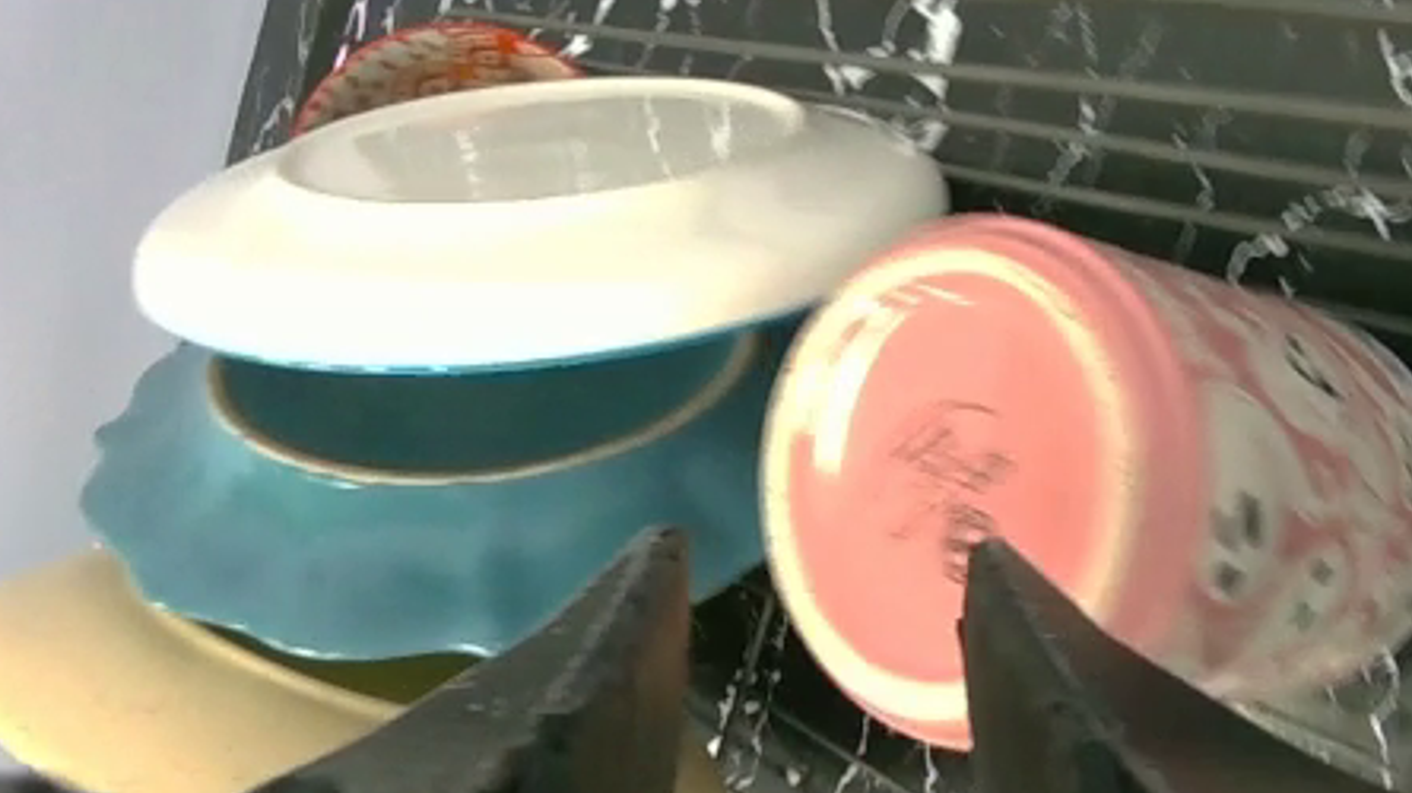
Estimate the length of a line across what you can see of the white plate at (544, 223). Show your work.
Real size ≈ 19.0 cm
Edge pixels: (138, 254), (945, 192)
Apparent size = √((945 − 138)² + (254 − 192)²) = 809 px
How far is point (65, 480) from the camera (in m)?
0.764
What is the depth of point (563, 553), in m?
0.273
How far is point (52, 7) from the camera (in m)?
0.685
